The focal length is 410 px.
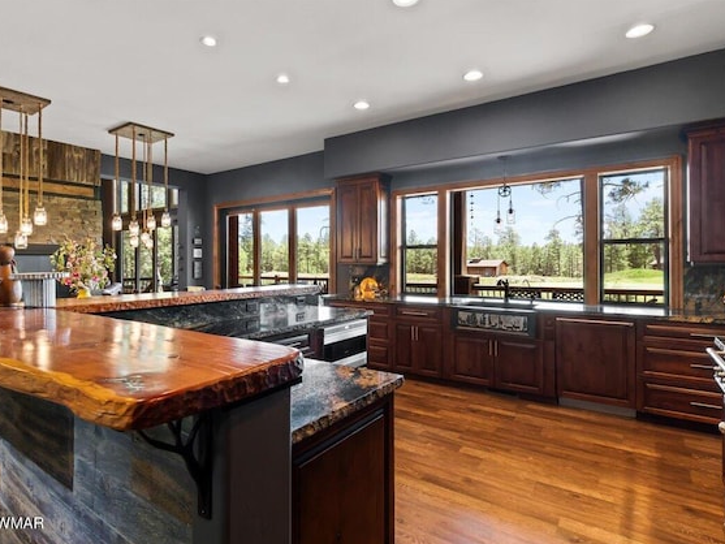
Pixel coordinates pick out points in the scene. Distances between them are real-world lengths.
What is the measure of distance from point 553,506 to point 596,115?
3198mm

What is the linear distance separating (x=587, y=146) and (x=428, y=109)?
162 cm

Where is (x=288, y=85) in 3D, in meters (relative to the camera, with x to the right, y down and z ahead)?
(-0.69, -1.73, 3.77)

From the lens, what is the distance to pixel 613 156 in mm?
4051

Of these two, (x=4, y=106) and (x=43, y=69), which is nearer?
(x=43, y=69)

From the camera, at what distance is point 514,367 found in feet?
13.3

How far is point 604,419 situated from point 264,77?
13.7 feet

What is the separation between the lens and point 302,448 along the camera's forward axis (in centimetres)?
110

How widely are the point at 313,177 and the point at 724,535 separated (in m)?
5.54

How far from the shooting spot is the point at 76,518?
123 centimetres

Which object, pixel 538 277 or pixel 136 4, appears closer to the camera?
pixel 136 4

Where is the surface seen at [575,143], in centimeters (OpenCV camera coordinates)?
(203, -122, 395)

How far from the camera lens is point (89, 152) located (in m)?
5.67

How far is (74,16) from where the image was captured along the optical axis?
2.64 meters

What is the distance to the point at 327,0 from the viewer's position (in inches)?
100

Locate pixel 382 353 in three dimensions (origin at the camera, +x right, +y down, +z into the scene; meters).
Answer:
(0.23, 0.96, 4.84)

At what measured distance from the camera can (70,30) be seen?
280cm

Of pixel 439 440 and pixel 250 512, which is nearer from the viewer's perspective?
pixel 250 512

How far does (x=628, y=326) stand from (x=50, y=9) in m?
4.84

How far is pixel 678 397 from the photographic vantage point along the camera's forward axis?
3.33 meters

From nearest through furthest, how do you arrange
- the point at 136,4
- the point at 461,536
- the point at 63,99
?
the point at 461,536
the point at 136,4
the point at 63,99

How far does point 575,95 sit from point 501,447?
123 inches

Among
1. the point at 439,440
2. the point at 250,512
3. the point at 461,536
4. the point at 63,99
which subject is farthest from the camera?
the point at 63,99
